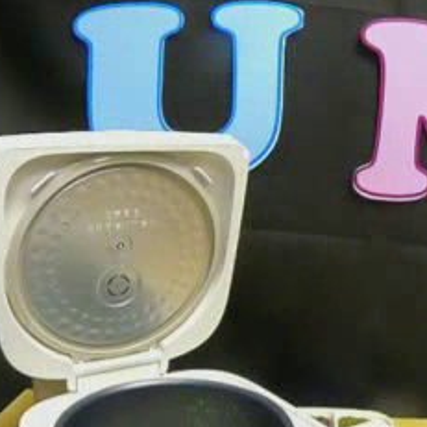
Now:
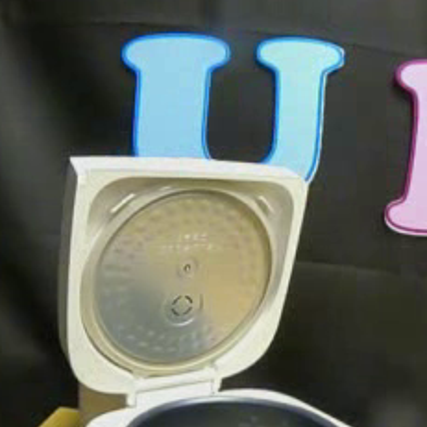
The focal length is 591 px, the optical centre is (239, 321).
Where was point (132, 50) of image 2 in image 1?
[83, 22]
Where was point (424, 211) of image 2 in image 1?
[394, 175]
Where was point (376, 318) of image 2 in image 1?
[347, 288]
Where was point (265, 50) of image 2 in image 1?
[221, 15]
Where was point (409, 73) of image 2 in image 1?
[374, 32]
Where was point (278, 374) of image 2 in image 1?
[251, 349]
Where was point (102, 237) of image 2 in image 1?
[24, 218]
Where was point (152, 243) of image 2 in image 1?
[79, 221]
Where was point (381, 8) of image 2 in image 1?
out of view
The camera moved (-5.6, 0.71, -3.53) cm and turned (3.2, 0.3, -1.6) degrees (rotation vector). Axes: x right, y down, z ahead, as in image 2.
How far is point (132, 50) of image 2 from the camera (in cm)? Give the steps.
Same point in image 1: (83, 22)
Lens distortion: too large to triangulate
Depth by eye ~ 79.4 cm
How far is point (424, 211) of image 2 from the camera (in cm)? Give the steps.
Same point in image 1: (394, 175)
Lens distortion: too large to triangulate
Depth by eye ~ 84.3 cm
